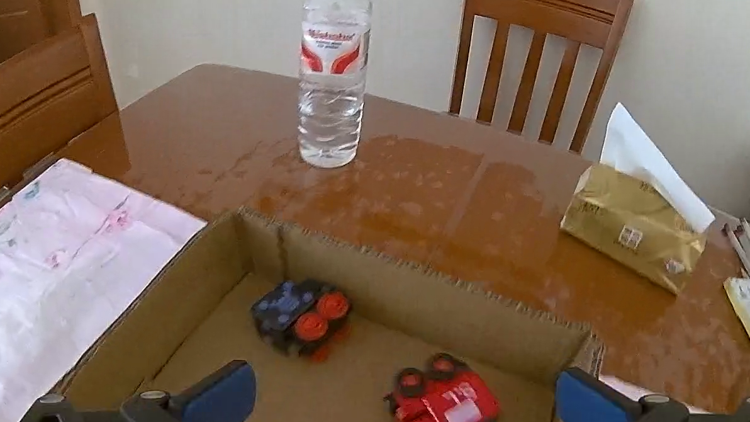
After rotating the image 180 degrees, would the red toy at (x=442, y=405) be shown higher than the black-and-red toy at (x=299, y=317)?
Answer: yes
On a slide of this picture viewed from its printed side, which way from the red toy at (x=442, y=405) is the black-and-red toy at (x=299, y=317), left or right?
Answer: left
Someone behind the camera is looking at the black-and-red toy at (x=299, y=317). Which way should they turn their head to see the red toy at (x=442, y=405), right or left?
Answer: right
